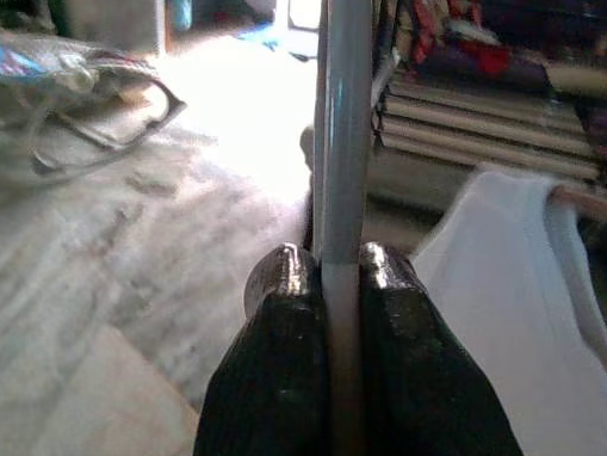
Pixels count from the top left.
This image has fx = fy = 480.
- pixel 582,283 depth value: 18.7 cm
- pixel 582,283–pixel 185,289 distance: 90.9 cm
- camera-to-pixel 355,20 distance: 7.9 cm
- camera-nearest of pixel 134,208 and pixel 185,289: pixel 185,289
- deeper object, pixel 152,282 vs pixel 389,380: pixel 152,282
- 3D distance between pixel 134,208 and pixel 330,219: 121.9 cm
